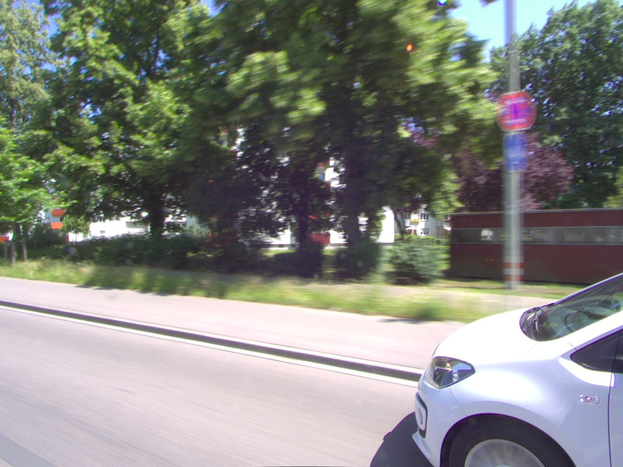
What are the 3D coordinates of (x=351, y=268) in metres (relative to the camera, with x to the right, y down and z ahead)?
(1.21, 1.01, 11.55)

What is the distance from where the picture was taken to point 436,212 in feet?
52.1

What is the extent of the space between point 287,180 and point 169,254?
10.6m

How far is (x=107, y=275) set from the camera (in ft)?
38.1

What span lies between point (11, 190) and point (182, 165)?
262 inches

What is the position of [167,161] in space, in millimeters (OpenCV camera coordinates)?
(-6340, -3025, 16705)

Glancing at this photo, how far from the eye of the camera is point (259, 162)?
24002 mm

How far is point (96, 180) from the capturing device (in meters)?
17.9

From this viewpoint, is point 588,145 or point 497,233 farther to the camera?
point 588,145

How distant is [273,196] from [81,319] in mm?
13726

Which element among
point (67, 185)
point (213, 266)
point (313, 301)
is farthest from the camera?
point (67, 185)

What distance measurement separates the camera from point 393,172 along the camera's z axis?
15443 mm

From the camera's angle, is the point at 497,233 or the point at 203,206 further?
the point at 203,206

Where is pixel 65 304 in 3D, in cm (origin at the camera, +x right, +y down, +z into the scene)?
(-542, 152, 830)

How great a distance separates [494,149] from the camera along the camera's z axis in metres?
12.7

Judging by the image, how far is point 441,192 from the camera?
644 inches

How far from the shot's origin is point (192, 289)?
9.52 m

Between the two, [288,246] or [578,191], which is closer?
[578,191]

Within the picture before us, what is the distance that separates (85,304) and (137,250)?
916 centimetres

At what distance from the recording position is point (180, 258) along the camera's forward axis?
15787 millimetres

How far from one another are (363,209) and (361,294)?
623cm

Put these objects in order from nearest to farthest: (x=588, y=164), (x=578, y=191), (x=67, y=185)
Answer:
(x=67, y=185) → (x=578, y=191) → (x=588, y=164)

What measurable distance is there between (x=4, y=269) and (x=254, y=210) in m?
10.2
